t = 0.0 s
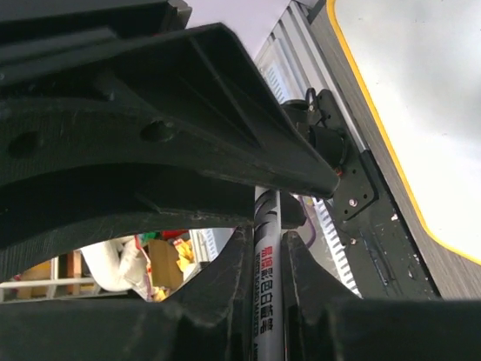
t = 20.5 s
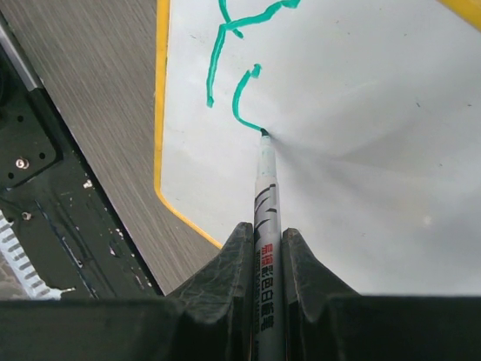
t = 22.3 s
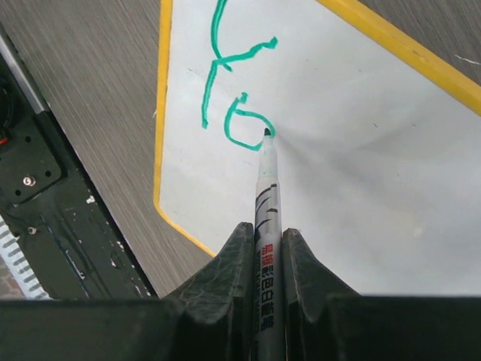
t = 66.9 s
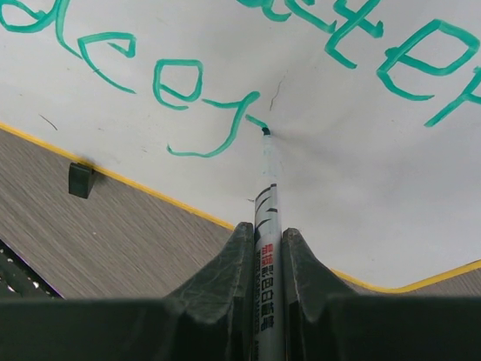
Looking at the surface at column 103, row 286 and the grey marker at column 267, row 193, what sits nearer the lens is the grey marker at column 267, row 193.
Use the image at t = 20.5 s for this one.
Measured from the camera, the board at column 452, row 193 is 13 centimeters away.
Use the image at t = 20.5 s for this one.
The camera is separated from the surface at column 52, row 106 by 38 centimeters.
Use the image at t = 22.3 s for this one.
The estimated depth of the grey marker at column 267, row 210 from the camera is 14 centimeters.
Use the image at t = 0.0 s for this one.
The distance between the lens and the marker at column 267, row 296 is 11 centimeters.
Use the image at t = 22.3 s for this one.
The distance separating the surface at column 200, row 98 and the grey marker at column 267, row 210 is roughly 8 centimeters.
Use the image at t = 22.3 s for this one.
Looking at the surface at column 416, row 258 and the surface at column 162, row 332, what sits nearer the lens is the surface at column 162, row 332.
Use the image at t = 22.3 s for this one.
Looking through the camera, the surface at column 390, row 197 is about 17 centimeters away.
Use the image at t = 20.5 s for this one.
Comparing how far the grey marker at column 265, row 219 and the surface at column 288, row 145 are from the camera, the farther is the surface at column 288, row 145.
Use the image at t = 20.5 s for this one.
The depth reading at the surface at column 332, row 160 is 16 centimeters.
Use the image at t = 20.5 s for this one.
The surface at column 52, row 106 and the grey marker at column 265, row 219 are 32 centimeters apart.
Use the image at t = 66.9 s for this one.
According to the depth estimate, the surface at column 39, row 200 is 30 centimeters from the camera.
